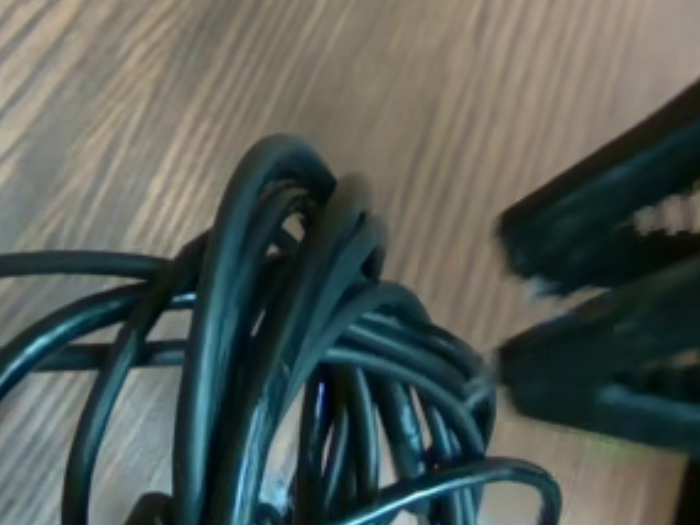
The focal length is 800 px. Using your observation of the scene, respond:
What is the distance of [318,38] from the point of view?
268 millimetres

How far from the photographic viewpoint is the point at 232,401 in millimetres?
96

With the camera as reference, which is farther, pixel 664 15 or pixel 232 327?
pixel 664 15

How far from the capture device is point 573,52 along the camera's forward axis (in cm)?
36.1

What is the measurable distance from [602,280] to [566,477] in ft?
0.603

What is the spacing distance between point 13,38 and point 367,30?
0.419 feet

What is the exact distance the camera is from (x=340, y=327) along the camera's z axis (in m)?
0.118

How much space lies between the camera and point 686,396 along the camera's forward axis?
0.437 feet

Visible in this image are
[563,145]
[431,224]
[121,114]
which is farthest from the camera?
[563,145]

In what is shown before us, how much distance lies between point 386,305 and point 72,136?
4.57 inches

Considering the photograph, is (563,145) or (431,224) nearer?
(431,224)

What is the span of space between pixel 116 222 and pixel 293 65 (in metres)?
0.084

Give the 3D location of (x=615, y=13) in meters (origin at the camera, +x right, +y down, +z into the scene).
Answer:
(0.119, -0.114, 0.386)

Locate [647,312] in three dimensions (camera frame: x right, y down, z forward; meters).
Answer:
(0.042, 0.007, 0.122)

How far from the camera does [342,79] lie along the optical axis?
0.273 metres

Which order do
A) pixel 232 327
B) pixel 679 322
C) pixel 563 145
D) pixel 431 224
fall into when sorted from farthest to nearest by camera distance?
pixel 563 145 → pixel 431 224 → pixel 679 322 → pixel 232 327

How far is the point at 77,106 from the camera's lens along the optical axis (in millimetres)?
209

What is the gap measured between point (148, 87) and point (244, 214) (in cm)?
13.3

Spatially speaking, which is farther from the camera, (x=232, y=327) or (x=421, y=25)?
(x=421, y=25)

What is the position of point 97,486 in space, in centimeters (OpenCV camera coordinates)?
(-6.6, 5.9, 20.2)

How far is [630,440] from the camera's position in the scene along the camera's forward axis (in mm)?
137

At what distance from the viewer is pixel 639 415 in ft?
0.437

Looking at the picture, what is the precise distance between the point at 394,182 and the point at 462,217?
3.6 centimetres
